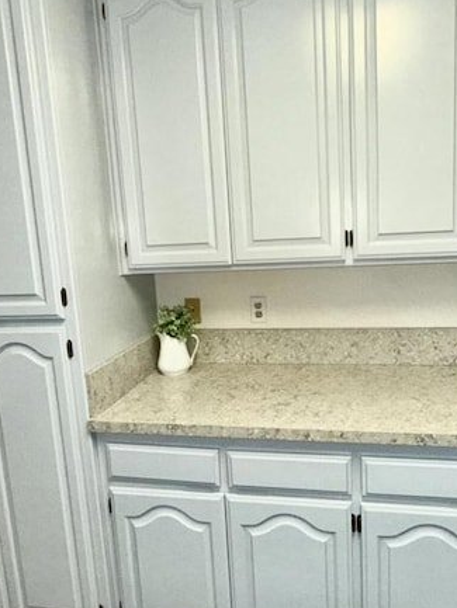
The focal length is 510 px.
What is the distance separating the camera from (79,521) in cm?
177

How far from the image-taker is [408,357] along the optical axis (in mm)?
2034

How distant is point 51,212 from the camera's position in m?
1.61

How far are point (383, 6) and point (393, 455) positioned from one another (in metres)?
1.41

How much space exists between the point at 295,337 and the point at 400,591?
979mm

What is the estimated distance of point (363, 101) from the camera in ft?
5.46

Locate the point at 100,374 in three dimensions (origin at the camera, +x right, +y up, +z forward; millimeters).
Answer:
(-437, -243, 1793)

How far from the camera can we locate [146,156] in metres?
1.87

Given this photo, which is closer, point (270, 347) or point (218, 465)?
point (218, 465)

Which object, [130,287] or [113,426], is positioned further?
[130,287]

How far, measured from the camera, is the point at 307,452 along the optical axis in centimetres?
158

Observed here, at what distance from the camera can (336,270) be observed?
2.06 meters

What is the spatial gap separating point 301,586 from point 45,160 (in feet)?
5.16

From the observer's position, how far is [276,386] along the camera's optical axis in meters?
1.91

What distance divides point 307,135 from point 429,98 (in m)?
0.41

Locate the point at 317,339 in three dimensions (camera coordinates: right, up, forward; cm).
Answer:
(38, -15, 212)

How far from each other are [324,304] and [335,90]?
83 centimetres

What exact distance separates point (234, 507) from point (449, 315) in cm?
110

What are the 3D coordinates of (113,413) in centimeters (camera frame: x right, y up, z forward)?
(-39, -37, 176)

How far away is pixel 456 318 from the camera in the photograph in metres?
1.98

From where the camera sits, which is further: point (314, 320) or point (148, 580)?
point (314, 320)
